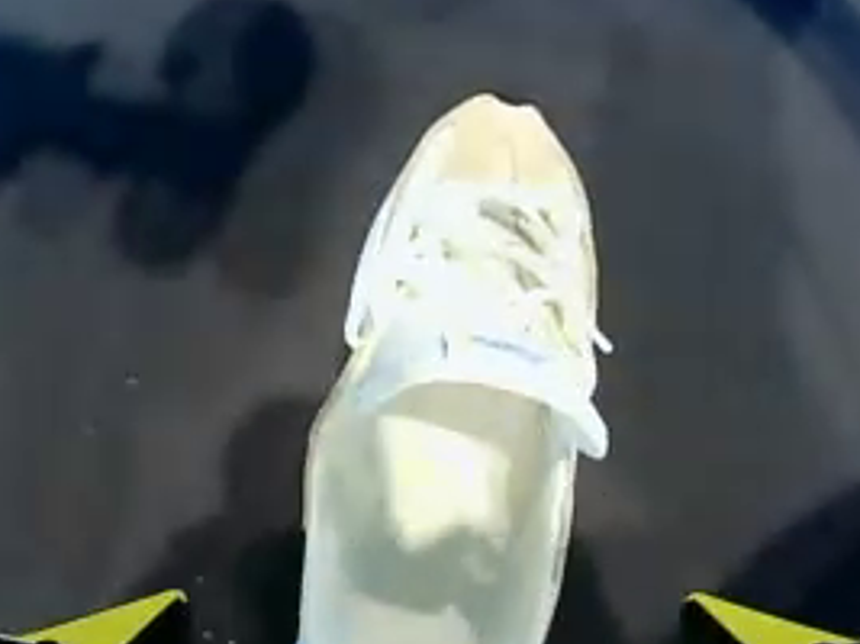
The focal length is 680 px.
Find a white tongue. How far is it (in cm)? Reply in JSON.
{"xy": [500, 362], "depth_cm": 16.4}
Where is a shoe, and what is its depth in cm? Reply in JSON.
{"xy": [436, 365], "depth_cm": 16.0}
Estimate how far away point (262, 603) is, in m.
0.290
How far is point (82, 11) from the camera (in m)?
0.343
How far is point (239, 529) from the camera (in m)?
0.296
